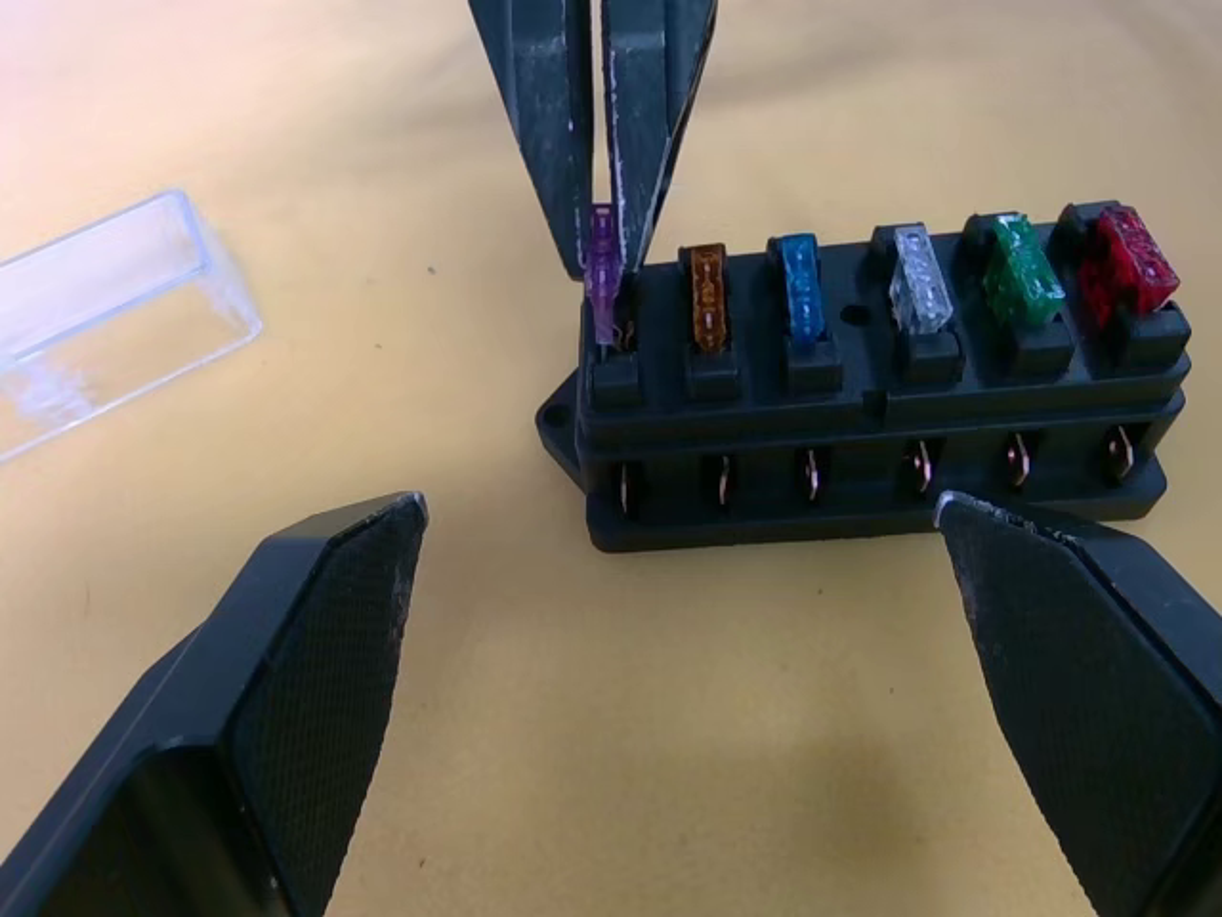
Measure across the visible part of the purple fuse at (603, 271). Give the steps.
Actual span ~ 2.0 cm
Edges: (603, 203), (603, 344)
Apparent span = 344 - 203 = 141 px
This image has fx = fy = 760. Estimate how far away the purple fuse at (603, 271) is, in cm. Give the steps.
Depth = focal length * actual span / apparent span = 760 * 2.0 / 141 = 10.8 cm
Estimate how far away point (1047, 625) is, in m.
0.077
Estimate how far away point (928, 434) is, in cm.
11.2
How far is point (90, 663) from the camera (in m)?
0.132
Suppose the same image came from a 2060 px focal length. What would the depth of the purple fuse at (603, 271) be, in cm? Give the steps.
Depth = focal length * actual span / apparent span = 2060 * 2.0 / 141 = 29.2 cm
